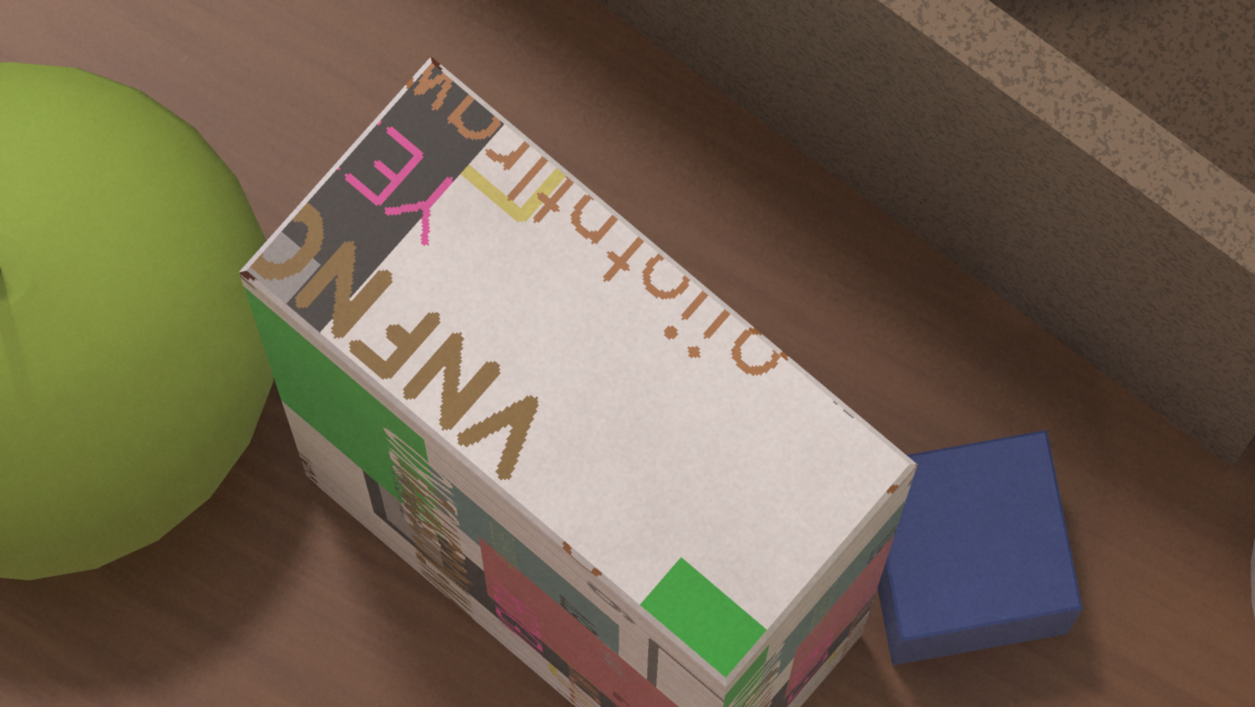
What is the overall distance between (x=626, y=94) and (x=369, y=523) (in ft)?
0.286

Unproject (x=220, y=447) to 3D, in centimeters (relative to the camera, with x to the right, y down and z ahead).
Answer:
(-6.5, 1.5, 84.8)

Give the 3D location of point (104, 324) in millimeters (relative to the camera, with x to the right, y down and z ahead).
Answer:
(-81, -4, 826)

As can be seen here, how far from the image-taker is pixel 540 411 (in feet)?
2.389

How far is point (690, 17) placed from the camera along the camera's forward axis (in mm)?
877

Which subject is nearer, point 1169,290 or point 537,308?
point 537,308

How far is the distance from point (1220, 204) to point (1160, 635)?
12.9 centimetres

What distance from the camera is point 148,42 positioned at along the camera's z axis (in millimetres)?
910

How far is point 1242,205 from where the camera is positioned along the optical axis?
78.2cm

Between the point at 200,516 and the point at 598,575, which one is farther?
the point at 200,516

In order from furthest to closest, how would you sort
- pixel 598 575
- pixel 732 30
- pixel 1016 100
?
pixel 732 30 → pixel 1016 100 → pixel 598 575

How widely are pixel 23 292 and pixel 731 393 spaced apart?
144mm

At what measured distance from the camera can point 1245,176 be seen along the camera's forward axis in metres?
0.903

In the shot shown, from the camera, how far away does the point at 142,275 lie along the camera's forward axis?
2.721ft

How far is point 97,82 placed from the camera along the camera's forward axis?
85.2 cm

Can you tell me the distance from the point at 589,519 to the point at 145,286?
12.9 centimetres

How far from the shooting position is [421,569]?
2.900 ft
